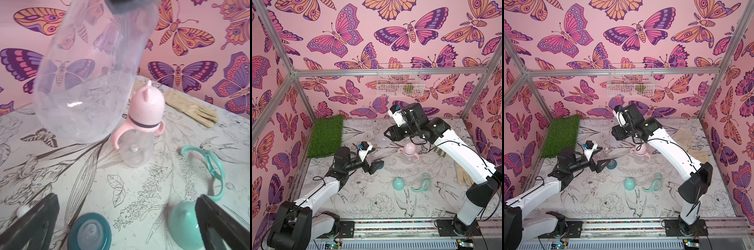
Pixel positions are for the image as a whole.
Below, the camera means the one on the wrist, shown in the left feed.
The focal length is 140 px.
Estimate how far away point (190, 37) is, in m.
0.613
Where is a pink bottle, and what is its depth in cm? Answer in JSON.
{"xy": [142, 121], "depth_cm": 25.6}
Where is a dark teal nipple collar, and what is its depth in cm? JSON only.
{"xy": [89, 232], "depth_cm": 21.5}
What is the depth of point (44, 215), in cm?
7.9
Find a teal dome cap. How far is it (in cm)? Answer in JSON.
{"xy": [181, 224], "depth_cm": 23.2}
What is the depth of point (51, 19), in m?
0.454
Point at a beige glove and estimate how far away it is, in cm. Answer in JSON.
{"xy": [191, 105], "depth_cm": 58.6}
